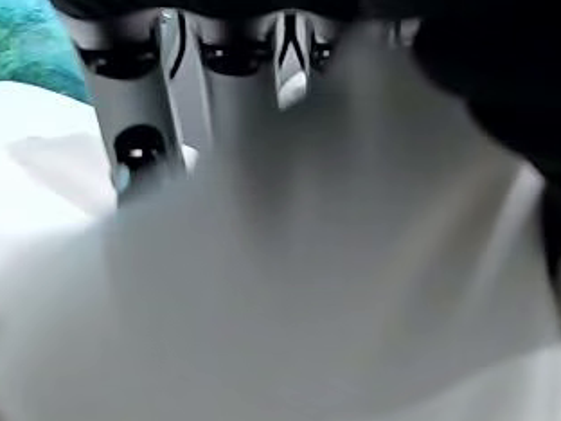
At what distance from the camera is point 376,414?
5.07 inches

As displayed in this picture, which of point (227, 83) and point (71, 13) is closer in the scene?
point (71, 13)

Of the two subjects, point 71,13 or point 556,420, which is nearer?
point 71,13

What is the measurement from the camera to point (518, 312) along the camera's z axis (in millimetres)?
125

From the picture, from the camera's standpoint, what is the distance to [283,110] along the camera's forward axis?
0.433 ft

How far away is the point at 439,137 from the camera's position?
0.124 metres

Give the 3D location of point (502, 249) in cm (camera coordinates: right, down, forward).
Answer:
(5.0, 0.9, 12.4)

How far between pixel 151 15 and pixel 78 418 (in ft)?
0.318

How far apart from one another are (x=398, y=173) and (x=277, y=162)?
2.9 centimetres

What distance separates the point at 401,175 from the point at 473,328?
41 mm

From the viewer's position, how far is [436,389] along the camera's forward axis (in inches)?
5.00

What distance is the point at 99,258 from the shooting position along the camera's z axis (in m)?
0.135

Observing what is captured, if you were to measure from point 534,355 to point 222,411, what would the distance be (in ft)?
0.257

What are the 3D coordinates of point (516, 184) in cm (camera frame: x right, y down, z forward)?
(5.0, -0.5, 11.6)

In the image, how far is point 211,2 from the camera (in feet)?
0.288

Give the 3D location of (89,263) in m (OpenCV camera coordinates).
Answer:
(-0.049, 0.014, 0.137)

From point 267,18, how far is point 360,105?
0.033 m

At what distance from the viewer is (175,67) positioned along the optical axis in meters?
0.166

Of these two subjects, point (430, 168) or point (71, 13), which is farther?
point (430, 168)

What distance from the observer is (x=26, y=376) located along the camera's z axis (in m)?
0.132

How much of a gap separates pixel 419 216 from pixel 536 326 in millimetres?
36
